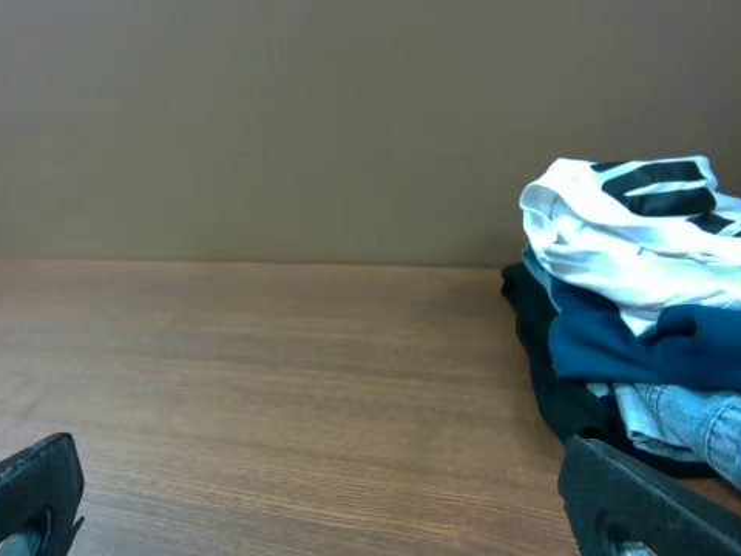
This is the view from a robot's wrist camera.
Query: How far forward must the end effector still travel before its fingertips come level with the cloth @ (639, 237)? (in millimetres)
Result: roughly 250 mm
Query: What side-to-side motion aligns the claw with the cloth @ (639, 237)? (in millimetres)
Result: right by 209 mm
